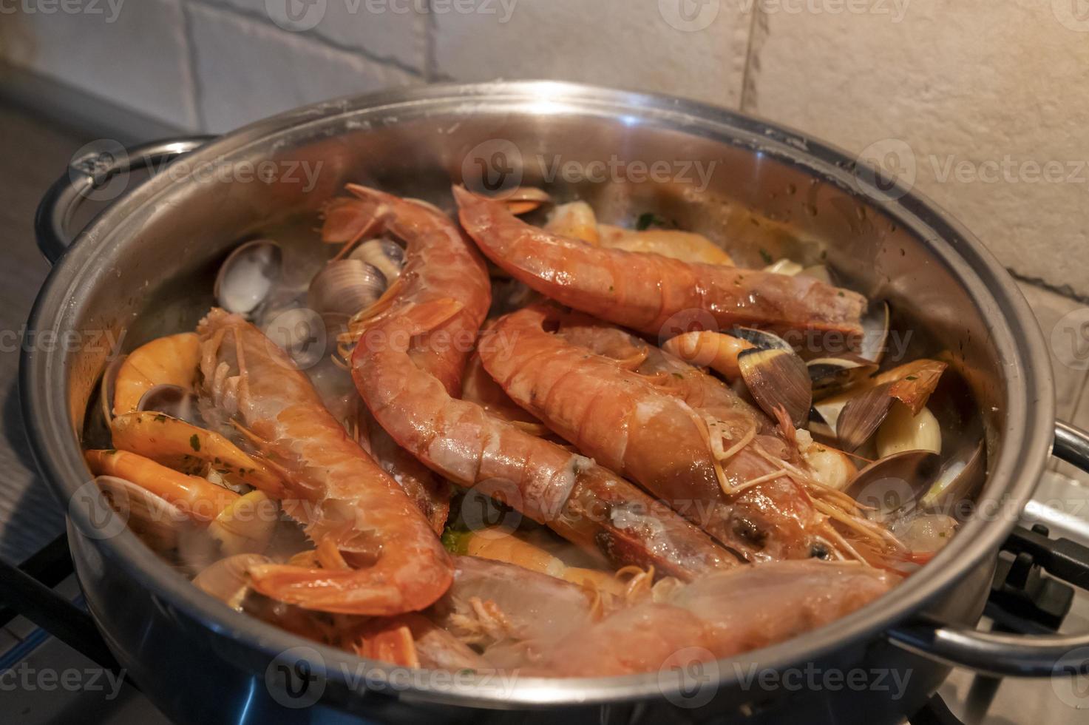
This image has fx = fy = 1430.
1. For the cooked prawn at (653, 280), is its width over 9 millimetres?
Yes.
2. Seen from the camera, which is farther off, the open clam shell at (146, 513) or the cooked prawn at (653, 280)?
The cooked prawn.
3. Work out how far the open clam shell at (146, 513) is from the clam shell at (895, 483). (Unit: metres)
Roughly 0.206 metres.
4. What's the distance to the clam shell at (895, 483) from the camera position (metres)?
Roughly 0.403 metres.
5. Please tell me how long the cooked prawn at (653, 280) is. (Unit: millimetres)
Roughly 126 millimetres.
